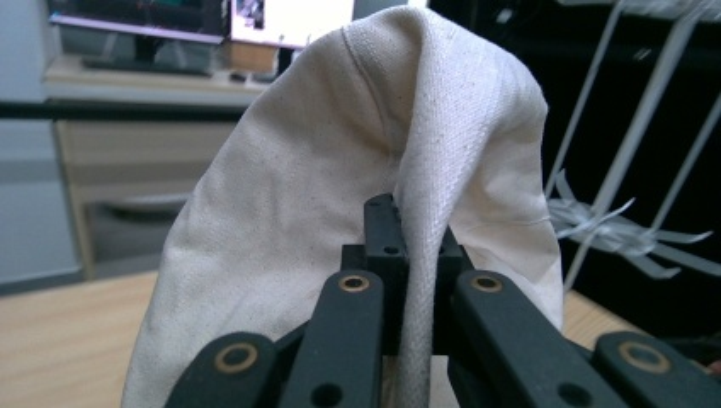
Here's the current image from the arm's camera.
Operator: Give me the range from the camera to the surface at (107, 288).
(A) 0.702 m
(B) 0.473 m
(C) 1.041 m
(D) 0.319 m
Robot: B
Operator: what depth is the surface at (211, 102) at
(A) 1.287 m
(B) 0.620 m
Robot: A
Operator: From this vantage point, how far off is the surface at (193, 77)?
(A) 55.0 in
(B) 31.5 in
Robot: A
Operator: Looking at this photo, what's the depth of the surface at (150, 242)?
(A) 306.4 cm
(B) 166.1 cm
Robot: B
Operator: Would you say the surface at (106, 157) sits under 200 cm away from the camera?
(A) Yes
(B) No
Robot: A
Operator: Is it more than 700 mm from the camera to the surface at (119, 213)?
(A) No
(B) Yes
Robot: B
